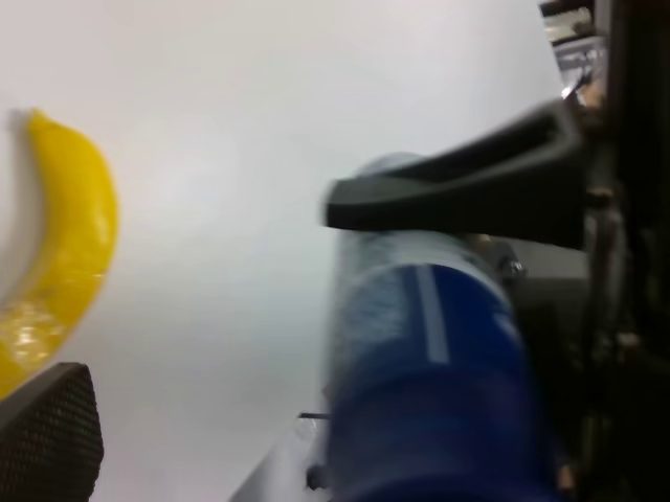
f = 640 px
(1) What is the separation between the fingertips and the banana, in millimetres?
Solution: 244
